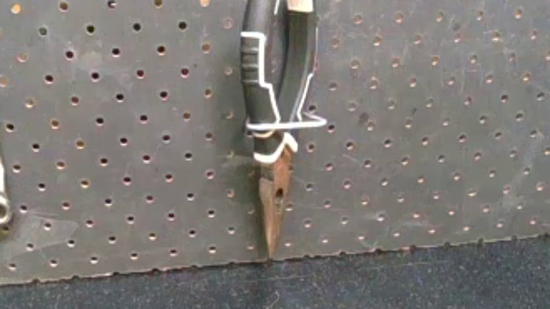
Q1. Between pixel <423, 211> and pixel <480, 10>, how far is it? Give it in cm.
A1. 13.3 cm

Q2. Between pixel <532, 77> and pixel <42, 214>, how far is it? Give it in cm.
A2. 32.5 cm

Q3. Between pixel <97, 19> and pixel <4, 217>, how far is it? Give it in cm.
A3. 13.0 cm

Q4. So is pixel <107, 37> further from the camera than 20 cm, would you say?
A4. Yes

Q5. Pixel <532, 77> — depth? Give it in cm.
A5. 37.7 cm

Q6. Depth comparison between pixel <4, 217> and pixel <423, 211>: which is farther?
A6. Pixel <423, 211>

